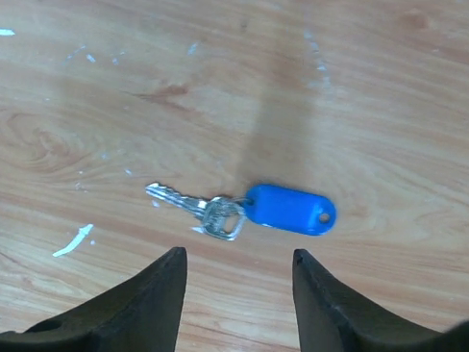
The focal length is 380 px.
the bright blue-headed key located at (271, 206) depth along approach from the jaw tips: 0.04 m
the bright blue-headed key located at (271, 206) horizontal side vs hand: Right
